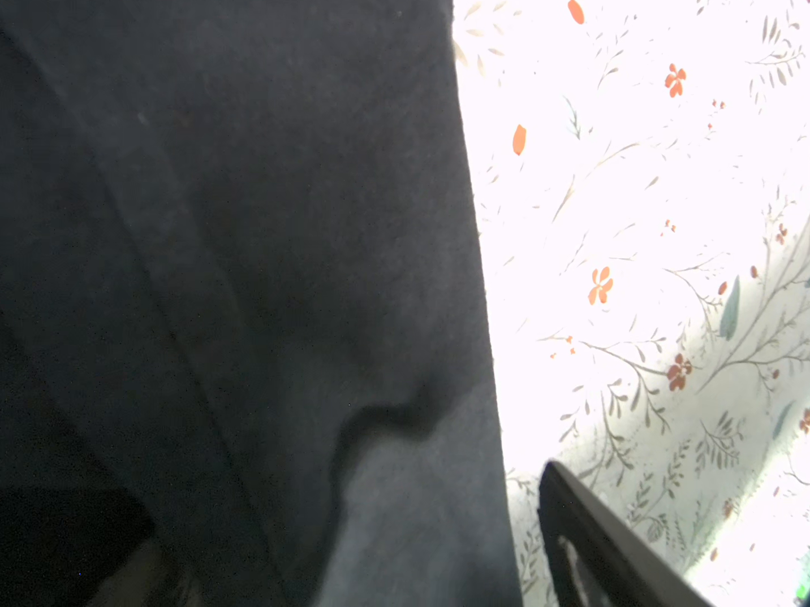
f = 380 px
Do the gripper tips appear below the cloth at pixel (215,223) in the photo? Yes.
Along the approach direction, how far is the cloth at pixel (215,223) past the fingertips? Estimated 2.1 centimeters.
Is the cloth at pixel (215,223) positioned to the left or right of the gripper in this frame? From what I can see, left.
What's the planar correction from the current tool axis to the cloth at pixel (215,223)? Move the gripper 3.5 centimeters to the left and 5.7 centimeters up.
